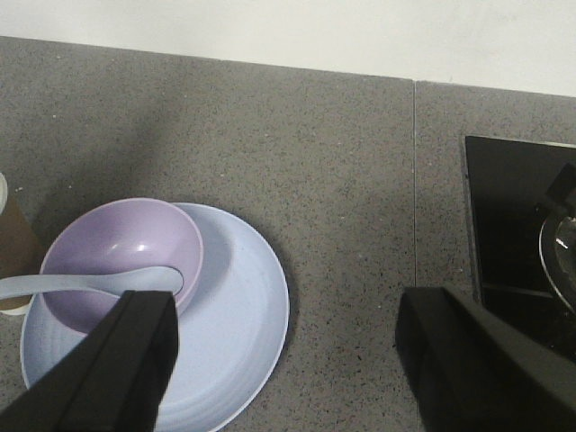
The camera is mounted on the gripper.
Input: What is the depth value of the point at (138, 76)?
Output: 62 cm
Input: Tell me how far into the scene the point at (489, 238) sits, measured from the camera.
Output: 46 cm
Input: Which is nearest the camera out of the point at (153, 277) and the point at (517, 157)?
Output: the point at (153, 277)
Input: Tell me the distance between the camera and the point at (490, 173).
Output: 51 cm
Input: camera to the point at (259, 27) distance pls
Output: 59 cm
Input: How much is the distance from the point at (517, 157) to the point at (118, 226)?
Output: 44 cm
